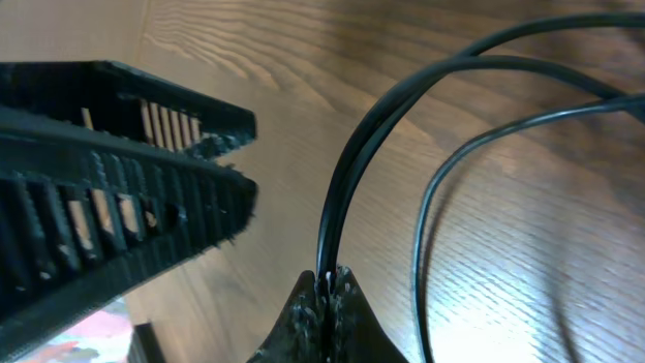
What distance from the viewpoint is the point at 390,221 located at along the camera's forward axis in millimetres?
204

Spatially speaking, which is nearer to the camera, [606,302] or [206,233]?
[206,233]

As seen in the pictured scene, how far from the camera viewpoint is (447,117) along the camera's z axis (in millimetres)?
183

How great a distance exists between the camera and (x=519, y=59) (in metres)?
0.158

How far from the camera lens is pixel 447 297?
175mm

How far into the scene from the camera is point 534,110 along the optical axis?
0.501 ft

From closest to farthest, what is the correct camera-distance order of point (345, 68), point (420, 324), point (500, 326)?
point (500, 326)
point (420, 324)
point (345, 68)

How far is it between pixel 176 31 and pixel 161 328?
1.438 feet

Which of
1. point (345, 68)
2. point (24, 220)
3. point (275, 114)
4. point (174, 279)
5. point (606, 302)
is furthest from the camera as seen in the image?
point (174, 279)

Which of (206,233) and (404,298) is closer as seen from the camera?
(206,233)

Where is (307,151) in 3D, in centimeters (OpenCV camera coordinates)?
(-1.2, -2.4, 26.5)

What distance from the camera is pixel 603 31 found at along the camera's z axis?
0.137 metres

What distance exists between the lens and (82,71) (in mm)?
147

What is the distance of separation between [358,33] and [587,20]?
132 mm

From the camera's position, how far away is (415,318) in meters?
0.187

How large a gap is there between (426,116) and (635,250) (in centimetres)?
10.8

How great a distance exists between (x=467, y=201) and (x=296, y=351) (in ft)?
0.458

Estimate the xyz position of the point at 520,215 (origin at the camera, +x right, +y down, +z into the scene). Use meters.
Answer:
(0.090, 0.016, 0.154)

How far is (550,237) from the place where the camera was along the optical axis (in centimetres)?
14.5

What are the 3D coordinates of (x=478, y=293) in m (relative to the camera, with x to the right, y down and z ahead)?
(0.076, 0.055, 0.164)

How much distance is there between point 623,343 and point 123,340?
1.097 meters

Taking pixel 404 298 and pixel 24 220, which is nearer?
pixel 24 220

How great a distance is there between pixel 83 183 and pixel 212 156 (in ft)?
0.323
